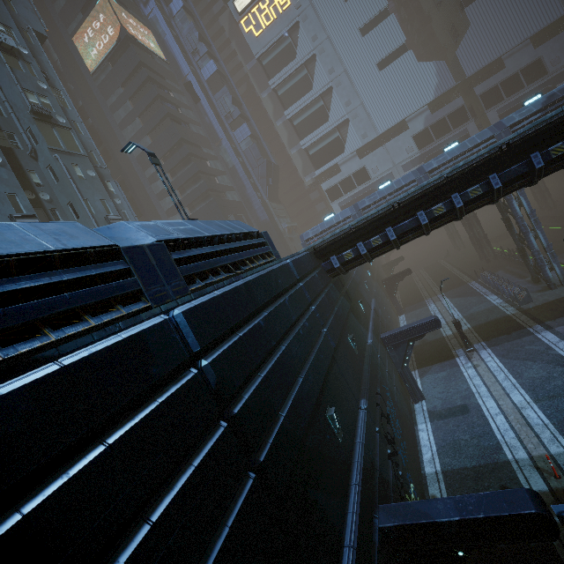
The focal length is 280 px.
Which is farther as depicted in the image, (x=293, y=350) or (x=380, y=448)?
(x=380, y=448)

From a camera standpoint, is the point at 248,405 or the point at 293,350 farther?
the point at 293,350

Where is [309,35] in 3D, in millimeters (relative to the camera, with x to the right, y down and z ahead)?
(4627, -41052, 47000)

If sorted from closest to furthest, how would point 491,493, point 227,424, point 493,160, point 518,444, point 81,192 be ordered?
point 227,424 → point 491,493 → point 493,160 → point 518,444 → point 81,192

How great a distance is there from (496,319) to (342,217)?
607 inches

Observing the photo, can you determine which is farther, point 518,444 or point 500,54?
point 500,54

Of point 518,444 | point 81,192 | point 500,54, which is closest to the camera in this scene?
point 518,444

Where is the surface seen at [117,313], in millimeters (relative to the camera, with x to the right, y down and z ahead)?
(-2418, 460, 4148)

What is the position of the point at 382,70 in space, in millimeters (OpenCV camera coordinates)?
(15990, -33585, 44688)

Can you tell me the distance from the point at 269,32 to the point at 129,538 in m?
65.0

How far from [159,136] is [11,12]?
17.5 meters

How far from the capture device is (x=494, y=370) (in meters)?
17.6

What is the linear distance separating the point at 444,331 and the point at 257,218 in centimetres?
3322

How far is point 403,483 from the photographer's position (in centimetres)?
999

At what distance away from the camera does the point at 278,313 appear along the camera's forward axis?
24.7 feet

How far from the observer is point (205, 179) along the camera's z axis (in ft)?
138

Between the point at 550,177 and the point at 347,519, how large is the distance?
89.5m

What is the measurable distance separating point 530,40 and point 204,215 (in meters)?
51.0

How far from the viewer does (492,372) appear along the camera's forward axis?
17609mm

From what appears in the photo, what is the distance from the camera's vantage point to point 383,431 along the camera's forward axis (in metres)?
10.7

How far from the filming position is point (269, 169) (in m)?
49.7

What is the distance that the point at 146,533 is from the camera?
288cm

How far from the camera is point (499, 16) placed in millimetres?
38938
